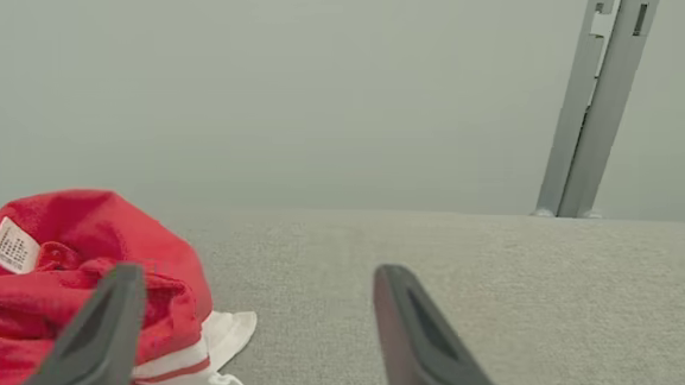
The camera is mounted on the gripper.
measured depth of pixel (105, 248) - 12.1 inches
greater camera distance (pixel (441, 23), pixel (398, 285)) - pixel (441, 23)
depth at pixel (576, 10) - 29.0 inches
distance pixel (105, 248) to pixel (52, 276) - 1.6 inches
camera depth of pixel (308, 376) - 11.8 inches
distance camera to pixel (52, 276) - 10.6 inches
